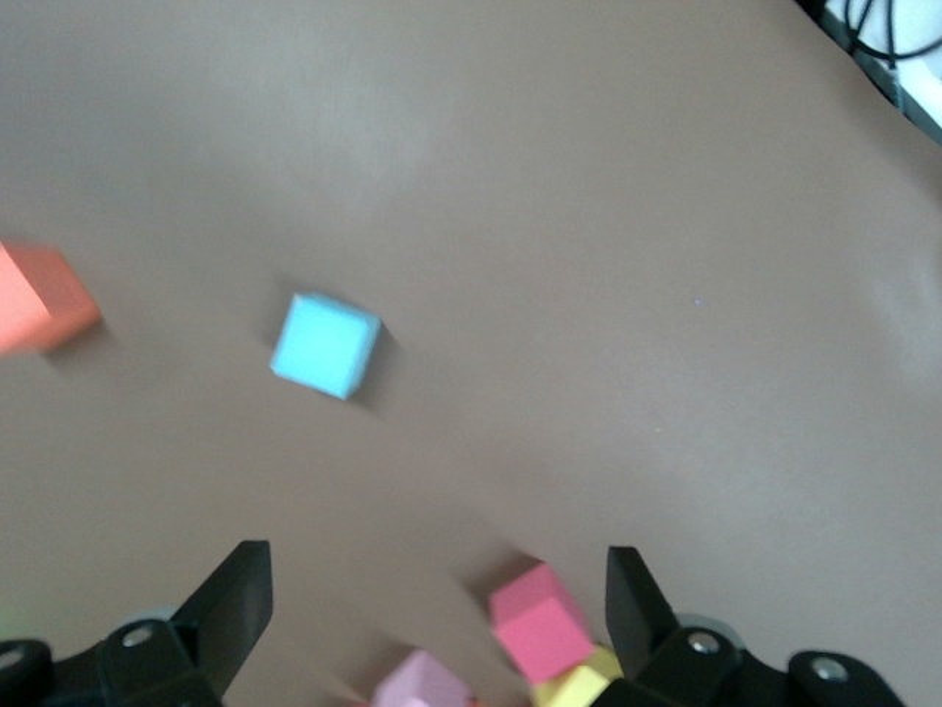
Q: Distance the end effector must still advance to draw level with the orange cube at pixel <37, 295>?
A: 27.6 centimeters from the fingertips.
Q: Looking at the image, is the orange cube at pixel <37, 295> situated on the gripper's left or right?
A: Pretty sure it's left.
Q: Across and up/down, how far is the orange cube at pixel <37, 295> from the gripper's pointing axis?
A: It's 32.5 centimeters to the left and 8.8 centimeters up in the gripper's frame.
